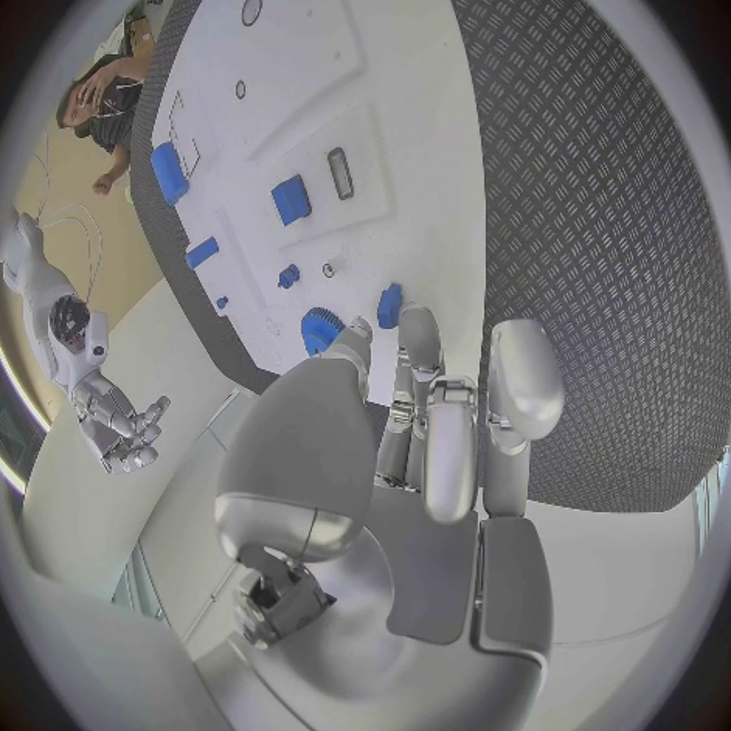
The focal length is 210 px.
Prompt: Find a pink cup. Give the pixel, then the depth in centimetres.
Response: This image doesn't seem to have a pink cup in it.

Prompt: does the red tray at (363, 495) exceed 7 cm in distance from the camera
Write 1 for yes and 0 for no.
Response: I don't see any red tray in this image.

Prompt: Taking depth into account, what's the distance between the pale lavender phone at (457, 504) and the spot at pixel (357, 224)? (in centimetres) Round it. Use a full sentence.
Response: I don't see any pale lavender phone in this image.

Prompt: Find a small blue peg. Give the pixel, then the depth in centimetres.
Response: (390, 306), 13 cm

